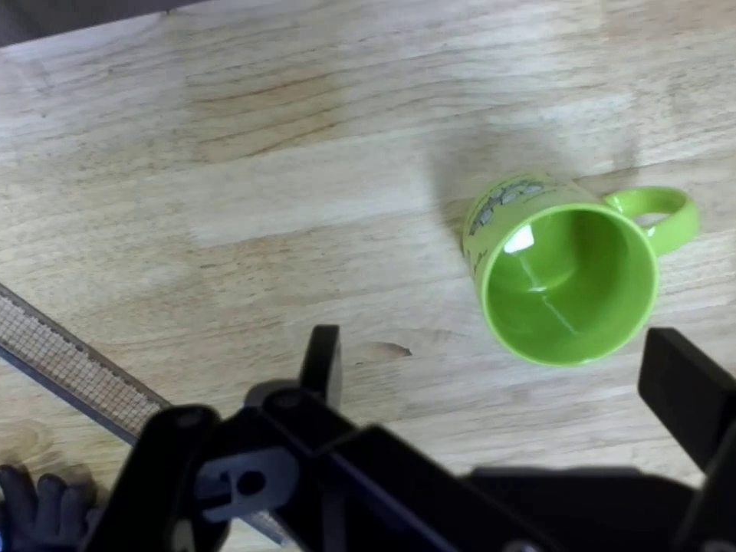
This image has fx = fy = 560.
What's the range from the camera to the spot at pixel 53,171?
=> 35.9cm.
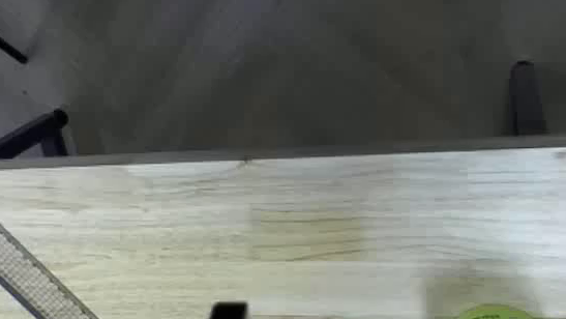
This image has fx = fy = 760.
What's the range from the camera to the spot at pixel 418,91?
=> 125.2cm.
